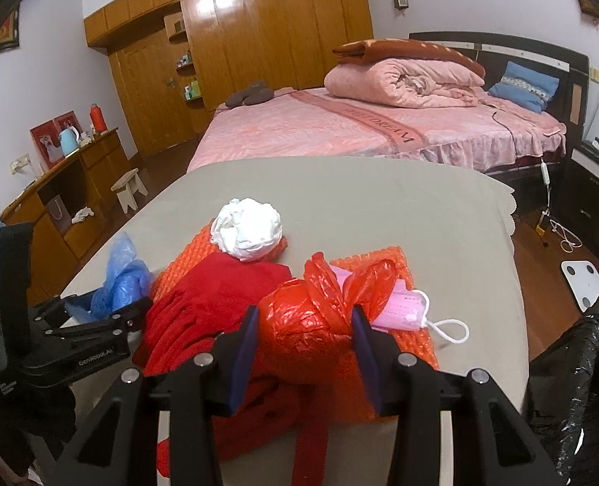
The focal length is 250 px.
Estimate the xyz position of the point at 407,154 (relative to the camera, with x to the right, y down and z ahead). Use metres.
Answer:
(0.319, -0.266, 0.671)

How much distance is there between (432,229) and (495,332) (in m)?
0.128

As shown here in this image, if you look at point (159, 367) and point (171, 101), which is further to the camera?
point (171, 101)

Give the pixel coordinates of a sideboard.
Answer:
(70,178)

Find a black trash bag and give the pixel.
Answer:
(585, 364)

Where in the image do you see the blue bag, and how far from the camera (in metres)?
[119,278], 0.181 metres

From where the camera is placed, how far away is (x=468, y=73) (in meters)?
0.814

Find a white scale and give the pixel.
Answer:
(583,278)

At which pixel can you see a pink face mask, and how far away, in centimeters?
(404, 306), 13.9 centimeters

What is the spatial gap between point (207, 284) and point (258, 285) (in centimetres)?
4.4

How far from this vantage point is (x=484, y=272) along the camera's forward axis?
185 mm

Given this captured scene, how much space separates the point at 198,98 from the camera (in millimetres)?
2695

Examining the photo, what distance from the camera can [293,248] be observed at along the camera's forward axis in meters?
0.251

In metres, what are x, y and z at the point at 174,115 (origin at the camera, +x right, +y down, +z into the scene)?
(-1.791, -1.828, 2.961)

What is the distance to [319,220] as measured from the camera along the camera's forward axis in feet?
0.915

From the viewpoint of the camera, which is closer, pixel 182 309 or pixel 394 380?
pixel 394 380

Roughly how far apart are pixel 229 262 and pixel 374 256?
0.398ft

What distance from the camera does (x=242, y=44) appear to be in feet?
7.440

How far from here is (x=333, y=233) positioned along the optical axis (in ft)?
0.848

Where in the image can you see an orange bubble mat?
[399, 258]

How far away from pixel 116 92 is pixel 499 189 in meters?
4.262

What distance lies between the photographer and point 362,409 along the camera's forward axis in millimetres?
118

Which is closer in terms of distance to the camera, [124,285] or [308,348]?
[308,348]
